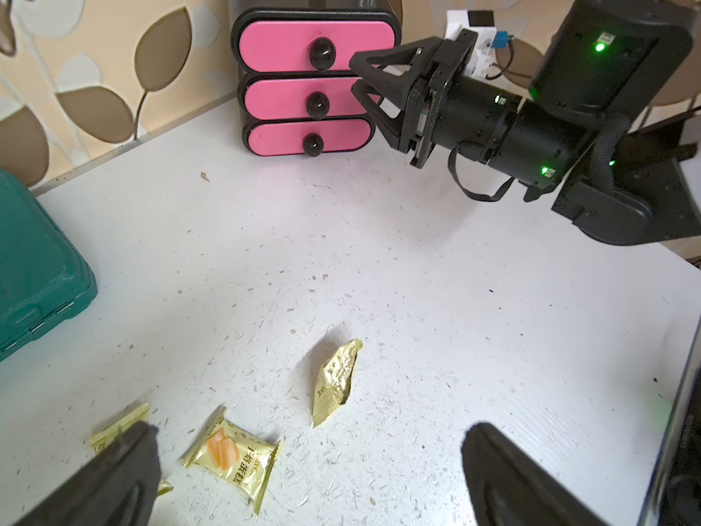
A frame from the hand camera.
Question: Quick one, camera's view: which side of the orange-printed packet at pixel <232, 456> is farther from the gripper, right or left?
Answer: left

Question: Should a planner that only sees the right half of the picture be able to grasp the orange-printed packet at pixel <232, 456>?
Answer: no

